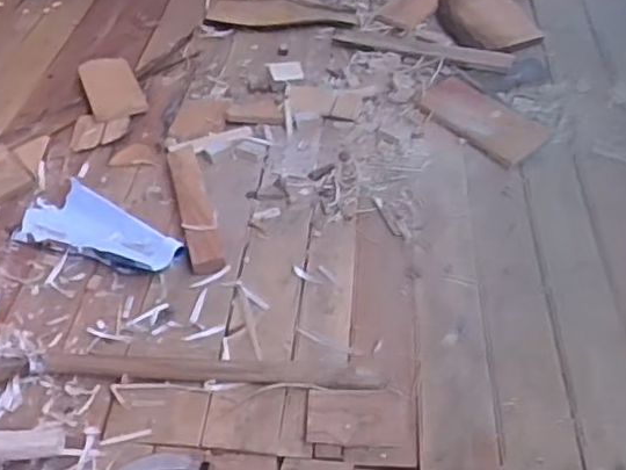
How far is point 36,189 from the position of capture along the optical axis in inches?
45.53

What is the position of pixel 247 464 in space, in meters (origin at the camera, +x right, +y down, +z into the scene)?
(-0.076, 0.265, 0.814)

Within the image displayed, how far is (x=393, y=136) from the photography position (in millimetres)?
1260

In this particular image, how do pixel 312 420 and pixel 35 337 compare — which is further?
pixel 35 337

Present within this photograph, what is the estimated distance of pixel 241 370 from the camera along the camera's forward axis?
902 millimetres

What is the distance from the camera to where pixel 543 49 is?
1.471 meters

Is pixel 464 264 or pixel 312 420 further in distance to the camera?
pixel 464 264

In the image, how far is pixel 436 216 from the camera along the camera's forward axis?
1.126 meters

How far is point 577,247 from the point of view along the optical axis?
1054 mm

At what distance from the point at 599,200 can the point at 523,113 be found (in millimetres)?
255

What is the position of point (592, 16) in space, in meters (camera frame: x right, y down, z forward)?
(0.602, -0.468, 1.554)

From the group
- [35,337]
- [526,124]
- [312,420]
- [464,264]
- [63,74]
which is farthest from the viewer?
[63,74]

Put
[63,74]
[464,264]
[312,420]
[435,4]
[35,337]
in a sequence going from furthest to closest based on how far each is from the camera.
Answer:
[435,4]
[63,74]
[464,264]
[35,337]
[312,420]

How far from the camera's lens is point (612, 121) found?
4.194ft

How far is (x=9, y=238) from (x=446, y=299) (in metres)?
0.661

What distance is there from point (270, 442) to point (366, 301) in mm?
253

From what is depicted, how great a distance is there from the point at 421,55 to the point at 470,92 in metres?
0.154

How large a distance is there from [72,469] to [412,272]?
526 millimetres

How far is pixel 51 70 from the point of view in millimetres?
1449

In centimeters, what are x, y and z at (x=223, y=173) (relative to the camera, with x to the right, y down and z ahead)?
(-15.0, -10.2, 118.4)

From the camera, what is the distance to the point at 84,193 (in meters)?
1.119

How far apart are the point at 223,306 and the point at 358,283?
0.642 feet

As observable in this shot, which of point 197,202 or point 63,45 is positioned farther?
point 63,45
